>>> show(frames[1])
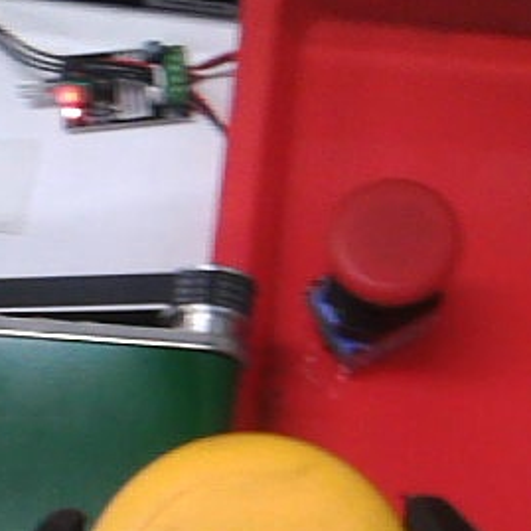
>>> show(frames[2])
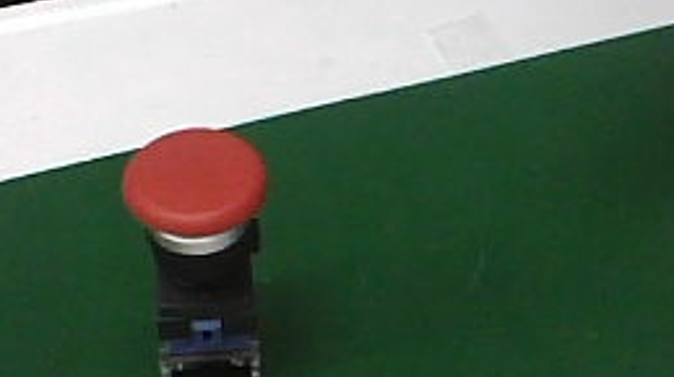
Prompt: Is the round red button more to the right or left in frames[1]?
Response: right

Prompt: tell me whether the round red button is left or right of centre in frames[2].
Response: left

